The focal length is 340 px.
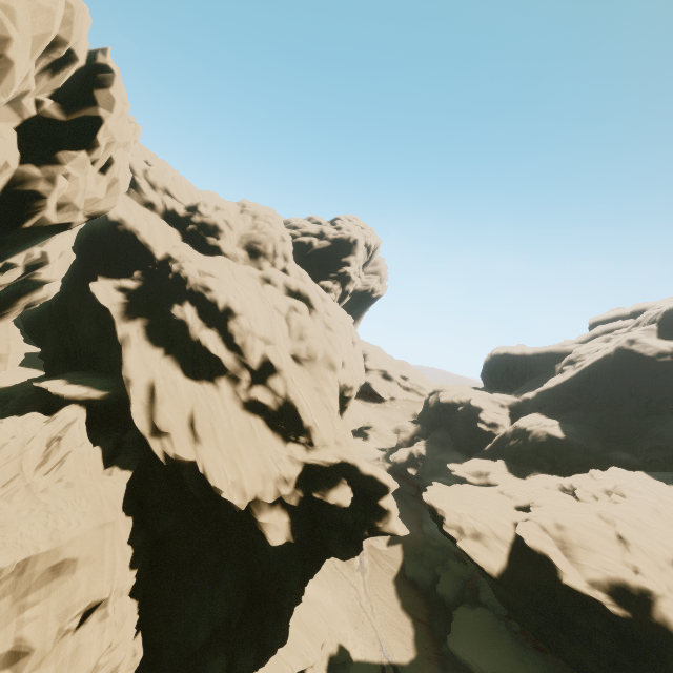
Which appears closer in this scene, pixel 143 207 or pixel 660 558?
pixel 660 558

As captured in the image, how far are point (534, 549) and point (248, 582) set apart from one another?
2353 cm

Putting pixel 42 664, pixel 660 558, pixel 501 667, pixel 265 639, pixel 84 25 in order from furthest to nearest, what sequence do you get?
pixel 501 667
pixel 660 558
pixel 265 639
pixel 84 25
pixel 42 664

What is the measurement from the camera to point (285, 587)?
2358 centimetres

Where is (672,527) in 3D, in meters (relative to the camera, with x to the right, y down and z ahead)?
(30.81, 17.50, 30.86)

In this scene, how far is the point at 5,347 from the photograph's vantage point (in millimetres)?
21312

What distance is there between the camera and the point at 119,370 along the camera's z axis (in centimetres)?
2581

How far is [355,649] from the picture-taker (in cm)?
3562

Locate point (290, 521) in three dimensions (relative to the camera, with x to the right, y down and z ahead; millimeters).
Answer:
(-3120, 12588, 22953)

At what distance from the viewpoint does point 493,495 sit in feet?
132

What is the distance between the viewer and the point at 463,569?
45.4 metres

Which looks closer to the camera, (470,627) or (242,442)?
(242,442)

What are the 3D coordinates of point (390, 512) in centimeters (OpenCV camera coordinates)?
(426, 1385, 2647)

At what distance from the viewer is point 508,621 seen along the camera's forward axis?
3644 centimetres

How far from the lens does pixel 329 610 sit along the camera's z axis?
38969 millimetres

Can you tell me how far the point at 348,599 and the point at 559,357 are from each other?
62515 mm

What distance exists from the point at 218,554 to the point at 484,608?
33414 mm

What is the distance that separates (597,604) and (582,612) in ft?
7.03

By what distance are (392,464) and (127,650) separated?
58.0 meters

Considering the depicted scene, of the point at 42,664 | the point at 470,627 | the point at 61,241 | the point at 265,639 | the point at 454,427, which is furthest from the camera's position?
the point at 454,427

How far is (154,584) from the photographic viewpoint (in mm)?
19625

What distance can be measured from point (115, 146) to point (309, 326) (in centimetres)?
2013

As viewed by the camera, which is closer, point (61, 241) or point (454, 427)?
point (61, 241)
